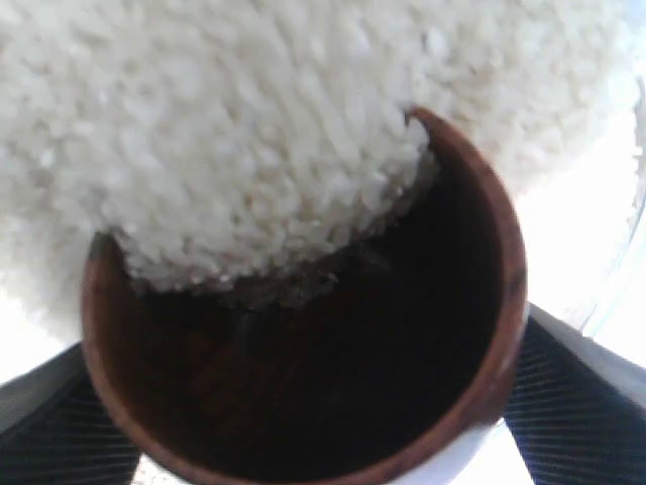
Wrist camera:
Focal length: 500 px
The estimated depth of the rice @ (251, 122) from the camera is 9.6 centimetres.
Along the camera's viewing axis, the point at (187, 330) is 11.2 centimetres out.
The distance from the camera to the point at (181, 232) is 10.1 centimetres.
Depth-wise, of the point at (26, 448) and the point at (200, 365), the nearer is the point at (26, 448).
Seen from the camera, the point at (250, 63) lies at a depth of 9.4 centimetres.
